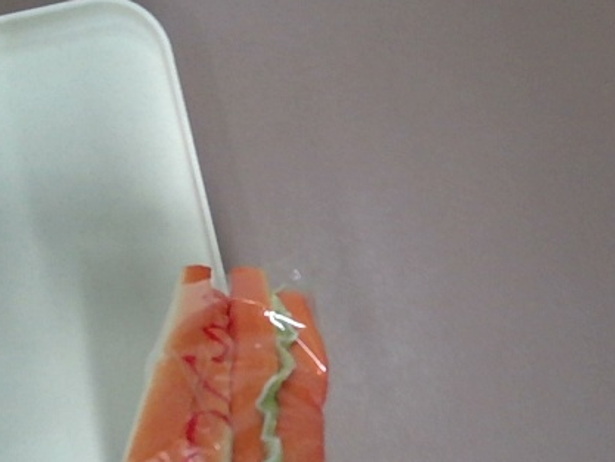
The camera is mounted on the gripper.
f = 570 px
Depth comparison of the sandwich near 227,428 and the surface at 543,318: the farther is the surface at 543,318.
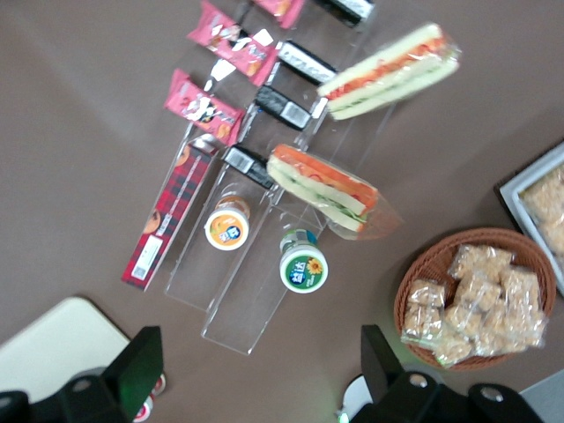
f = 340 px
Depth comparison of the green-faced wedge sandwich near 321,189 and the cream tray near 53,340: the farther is the cream tray.
